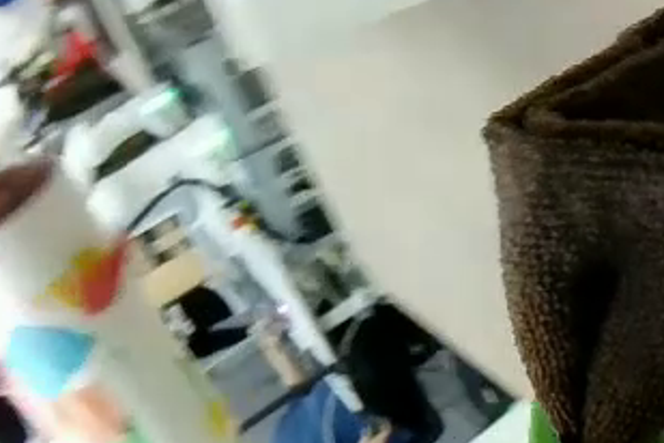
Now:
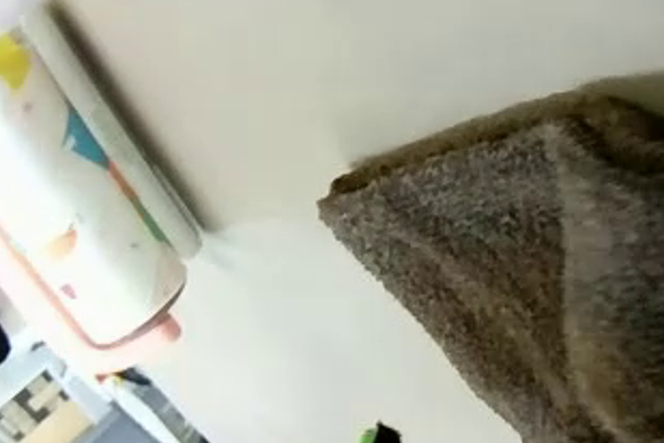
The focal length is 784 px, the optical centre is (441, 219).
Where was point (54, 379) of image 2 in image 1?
[184, 224]
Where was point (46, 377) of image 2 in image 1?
[175, 220]
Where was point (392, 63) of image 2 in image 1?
out of view
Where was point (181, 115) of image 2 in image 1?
out of view
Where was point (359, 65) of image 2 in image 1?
out of view
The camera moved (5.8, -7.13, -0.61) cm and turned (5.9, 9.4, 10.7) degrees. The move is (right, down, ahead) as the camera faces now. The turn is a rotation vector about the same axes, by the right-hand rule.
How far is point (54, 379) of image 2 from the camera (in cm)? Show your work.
Match in image 1: (184, 224)
Lens distortion: too large to triangulate
Estimated depth ≈ 250.5 cm
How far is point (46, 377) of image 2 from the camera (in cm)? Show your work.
Match in image 1: (175, 220)
Lens distortion: too large to triangulate
Estimated depth ≈ 248.1 cm
